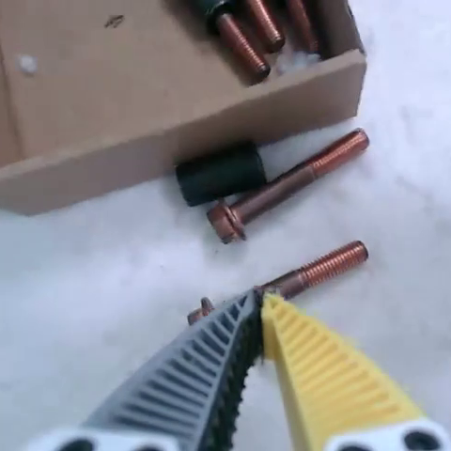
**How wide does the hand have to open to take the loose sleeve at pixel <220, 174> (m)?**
0.022

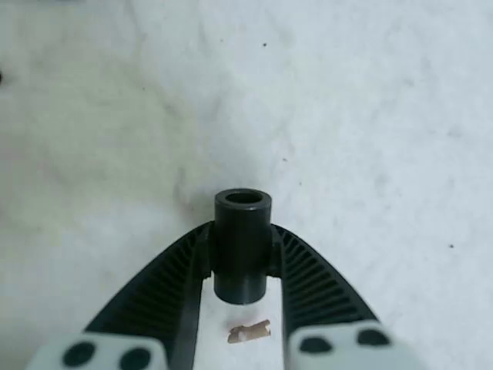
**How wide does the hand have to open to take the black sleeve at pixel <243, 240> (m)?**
0.021

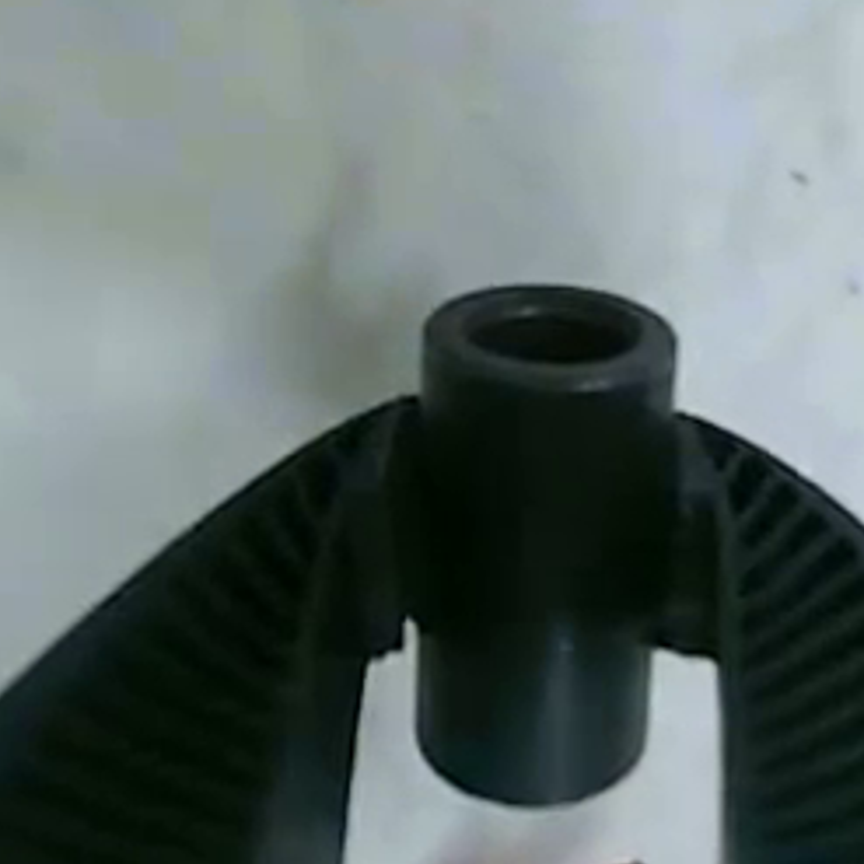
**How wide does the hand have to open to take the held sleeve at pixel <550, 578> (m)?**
0.019

